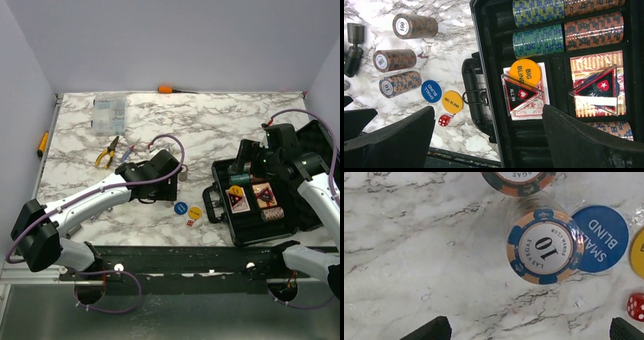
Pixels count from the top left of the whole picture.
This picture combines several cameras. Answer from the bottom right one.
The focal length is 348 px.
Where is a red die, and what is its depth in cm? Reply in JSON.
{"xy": [642, 306], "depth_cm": 26.0}
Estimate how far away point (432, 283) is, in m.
0.244
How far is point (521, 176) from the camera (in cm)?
16.4
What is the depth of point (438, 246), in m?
0.235
